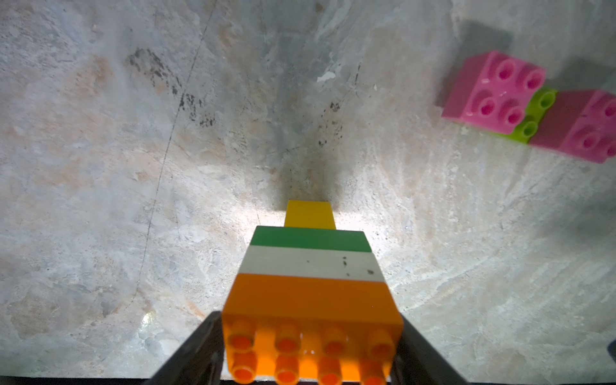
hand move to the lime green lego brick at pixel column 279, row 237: 0.013m left, 0.018m up, 0.031m forward.
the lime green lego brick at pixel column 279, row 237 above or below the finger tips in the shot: Above.
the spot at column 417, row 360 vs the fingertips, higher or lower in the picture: Lower.
